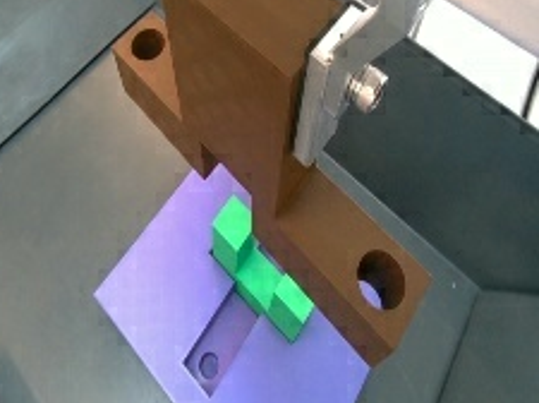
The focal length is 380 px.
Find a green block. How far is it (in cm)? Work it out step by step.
Pixel: (291, 308)
Edge pixels: (273, 301), (307, 318)
Apparent size = sqrt((307 - 273)^2 + (318 - 301)^2) = 38 px
Real size ≈ 3.0 cm
Depth = focal length * real size / apparent size = 380 * 3.0 / 38 = 30.0 cm
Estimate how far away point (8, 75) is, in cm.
48.6
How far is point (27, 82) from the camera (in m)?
0.499
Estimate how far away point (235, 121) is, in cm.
14.5
